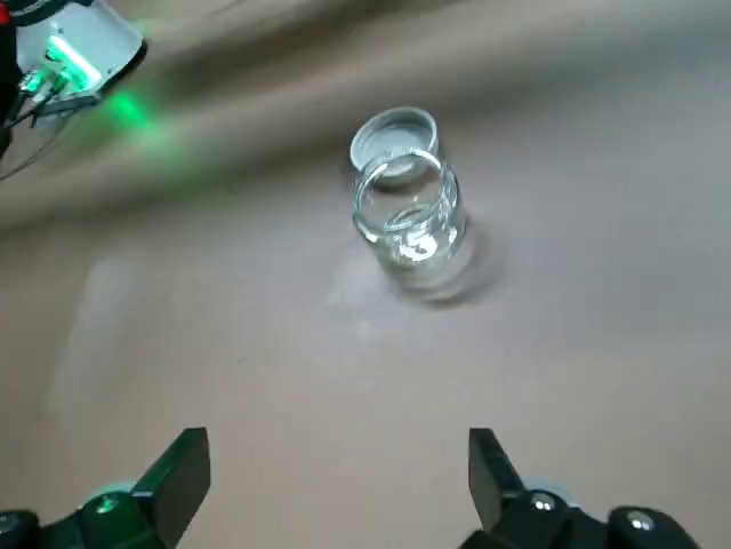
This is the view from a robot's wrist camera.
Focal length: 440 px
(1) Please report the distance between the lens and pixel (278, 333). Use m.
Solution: 0.388 m.
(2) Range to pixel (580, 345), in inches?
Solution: 11.7 in.
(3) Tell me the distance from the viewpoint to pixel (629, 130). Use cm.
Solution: 35.6 cm.
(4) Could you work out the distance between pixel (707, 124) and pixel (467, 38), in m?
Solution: 0.250 m.
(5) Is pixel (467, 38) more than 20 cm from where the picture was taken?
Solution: Yep.
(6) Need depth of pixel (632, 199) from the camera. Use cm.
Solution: 32.9 cm.
